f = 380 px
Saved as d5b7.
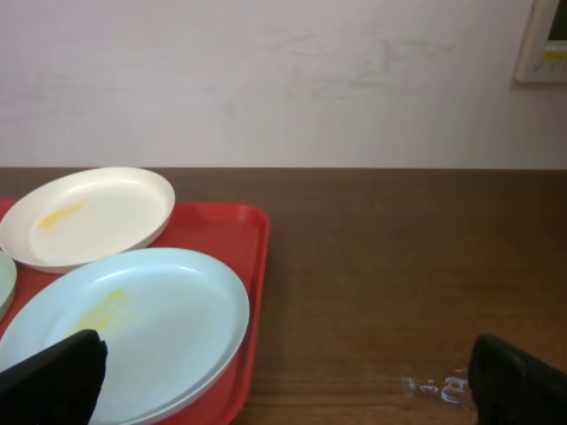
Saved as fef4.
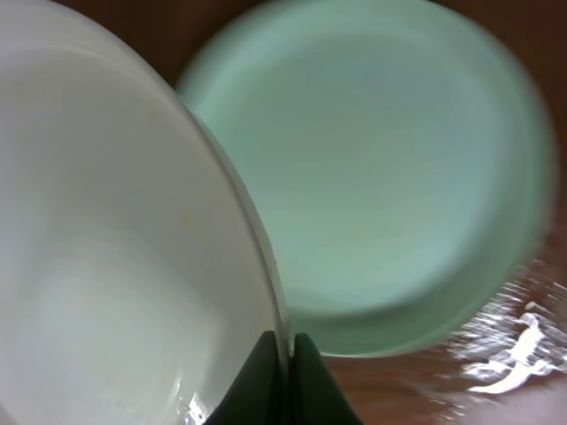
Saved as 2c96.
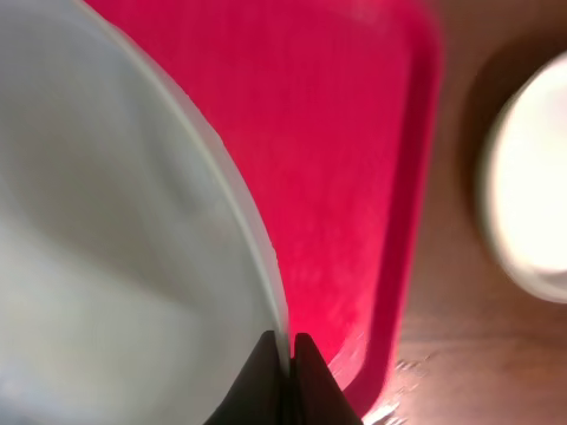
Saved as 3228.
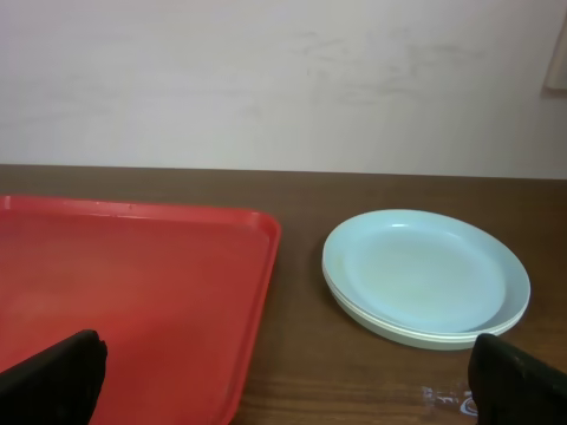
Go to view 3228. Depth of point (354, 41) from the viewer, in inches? about 19.4 inches
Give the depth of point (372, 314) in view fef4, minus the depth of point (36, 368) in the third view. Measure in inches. 4.0 inches
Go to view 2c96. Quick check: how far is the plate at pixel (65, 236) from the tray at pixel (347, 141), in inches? about 6.6 inches
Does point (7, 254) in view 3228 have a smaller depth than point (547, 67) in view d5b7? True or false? true
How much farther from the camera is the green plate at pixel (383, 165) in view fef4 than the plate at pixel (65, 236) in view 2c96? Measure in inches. 3.7 inches
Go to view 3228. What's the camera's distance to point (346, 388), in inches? about 10.9 inches
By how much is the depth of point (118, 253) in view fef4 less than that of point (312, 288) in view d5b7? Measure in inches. 10.3 inches
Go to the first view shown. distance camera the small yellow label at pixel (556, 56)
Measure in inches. about 19.4 inches
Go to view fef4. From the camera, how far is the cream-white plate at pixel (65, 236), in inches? about 4.5 inches
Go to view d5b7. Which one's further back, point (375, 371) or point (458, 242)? point (458, 242)
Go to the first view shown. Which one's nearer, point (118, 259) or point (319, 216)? point (118, 259)
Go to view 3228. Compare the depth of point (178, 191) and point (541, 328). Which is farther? point (178, 191)
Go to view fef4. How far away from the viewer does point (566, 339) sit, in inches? about 8.6 inches
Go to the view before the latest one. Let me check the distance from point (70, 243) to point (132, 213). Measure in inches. about 1.0 inches
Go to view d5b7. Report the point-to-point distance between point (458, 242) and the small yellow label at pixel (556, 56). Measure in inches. about 11.5 inches
